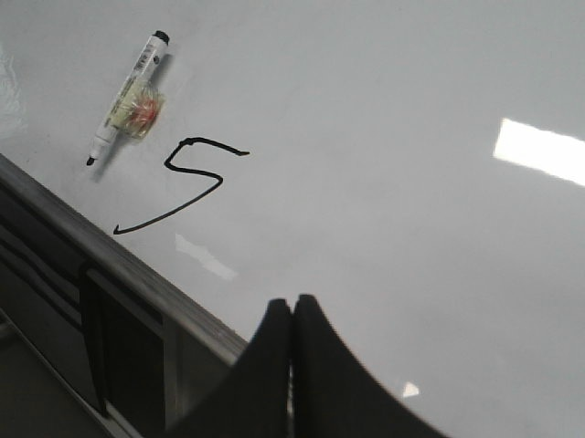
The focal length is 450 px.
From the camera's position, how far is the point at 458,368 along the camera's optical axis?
24.9cm

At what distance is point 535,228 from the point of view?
0.25 meters

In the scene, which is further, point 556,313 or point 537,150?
point 537,150

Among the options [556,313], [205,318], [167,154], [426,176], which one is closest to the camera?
[556,313]

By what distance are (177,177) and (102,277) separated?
0.21 metres

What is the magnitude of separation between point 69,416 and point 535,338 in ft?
4.01

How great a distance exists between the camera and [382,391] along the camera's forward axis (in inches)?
2.90

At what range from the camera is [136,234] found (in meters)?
0.36

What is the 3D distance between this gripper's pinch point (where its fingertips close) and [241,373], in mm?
40

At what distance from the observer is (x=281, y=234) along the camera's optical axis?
31.4 cm

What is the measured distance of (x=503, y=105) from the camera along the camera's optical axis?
0.917 ft

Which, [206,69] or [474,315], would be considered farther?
[206,69]

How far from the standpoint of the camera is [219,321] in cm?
31.1

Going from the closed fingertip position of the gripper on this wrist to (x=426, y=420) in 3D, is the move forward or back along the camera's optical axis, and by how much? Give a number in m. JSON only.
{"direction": "forward", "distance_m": 0.130}

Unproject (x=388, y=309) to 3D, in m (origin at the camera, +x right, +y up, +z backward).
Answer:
(0.056, -0.061, -0.272)

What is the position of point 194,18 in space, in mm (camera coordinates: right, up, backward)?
(-92, 173, -408)

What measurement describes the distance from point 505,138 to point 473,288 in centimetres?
9.4

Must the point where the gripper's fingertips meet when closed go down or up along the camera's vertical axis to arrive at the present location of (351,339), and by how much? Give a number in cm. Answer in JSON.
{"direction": "down", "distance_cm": 4.8}

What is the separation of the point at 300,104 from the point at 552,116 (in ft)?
0.55

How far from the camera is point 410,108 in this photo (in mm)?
303

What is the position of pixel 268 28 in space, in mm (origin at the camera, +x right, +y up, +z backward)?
(-23, 149, -371)

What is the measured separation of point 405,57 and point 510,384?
0.22 metres

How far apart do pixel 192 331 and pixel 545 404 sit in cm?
21.4

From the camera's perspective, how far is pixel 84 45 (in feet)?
1.49

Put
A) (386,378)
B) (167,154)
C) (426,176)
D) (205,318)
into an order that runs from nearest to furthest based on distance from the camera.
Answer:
(386,378) → (426,176) → (205,318) → (167,154)

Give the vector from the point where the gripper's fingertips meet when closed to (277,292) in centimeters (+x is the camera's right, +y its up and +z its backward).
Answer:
(-1.3, -2.4, -18.5)

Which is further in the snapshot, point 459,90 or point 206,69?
point 206,69
